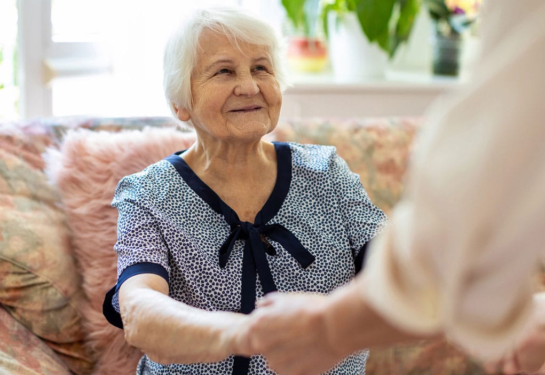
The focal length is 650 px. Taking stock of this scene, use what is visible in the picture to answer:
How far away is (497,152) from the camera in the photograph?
0.64 m

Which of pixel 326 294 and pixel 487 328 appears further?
pixel 326 294

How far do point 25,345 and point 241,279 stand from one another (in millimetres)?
496

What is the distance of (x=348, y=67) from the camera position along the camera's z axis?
3.09 metres

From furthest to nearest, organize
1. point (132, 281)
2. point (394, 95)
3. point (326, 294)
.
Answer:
point (394, 95)
point (326, 294)
point (132, 281)

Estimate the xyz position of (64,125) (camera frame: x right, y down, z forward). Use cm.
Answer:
(-57, -17, 179)

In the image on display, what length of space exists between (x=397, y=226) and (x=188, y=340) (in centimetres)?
44

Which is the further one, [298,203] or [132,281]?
[298,203]

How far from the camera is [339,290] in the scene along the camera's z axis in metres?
0.76

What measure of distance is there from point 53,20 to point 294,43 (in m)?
1.14

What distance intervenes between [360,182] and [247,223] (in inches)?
12.9

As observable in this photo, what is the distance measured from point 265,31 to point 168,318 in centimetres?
75

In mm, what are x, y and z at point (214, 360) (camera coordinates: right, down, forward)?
(-88, 260, 984)

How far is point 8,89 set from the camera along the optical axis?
279 cm

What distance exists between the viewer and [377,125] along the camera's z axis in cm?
201

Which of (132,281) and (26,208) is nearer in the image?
(132,281)

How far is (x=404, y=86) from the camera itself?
301 cm

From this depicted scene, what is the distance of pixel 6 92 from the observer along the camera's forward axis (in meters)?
2.82

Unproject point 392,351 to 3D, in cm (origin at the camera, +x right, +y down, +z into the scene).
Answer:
(32, 44, 176)

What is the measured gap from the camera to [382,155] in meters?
1.94

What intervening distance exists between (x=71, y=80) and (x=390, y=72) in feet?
5.55

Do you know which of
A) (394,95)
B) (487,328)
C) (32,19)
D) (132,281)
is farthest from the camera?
(394,95)

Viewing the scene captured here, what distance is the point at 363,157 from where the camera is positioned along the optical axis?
190cm
